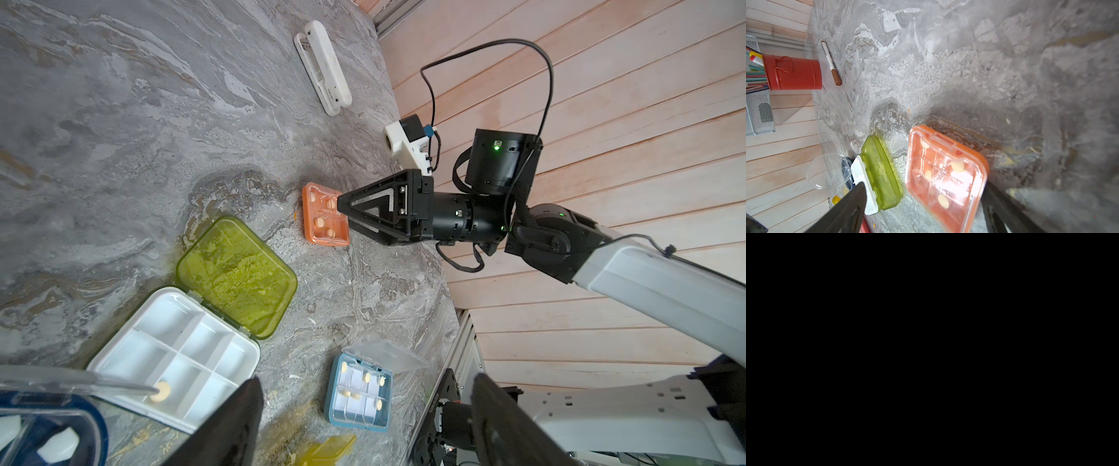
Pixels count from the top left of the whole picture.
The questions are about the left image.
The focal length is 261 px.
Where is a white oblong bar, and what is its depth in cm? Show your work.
Location: (323, 66)
Edges: (308, 74), (338, 61)
Span in pixels = √((338 - 308)² + (74 - 61)²) = 33 px
Real span ≈ 4.5 cm
Distance = focal length · real span / span in pixels = 261 · 4.5 / 33 = 35.6 cm
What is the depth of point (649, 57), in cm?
46.2
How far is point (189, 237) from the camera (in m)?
0.211
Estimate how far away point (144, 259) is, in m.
0.186
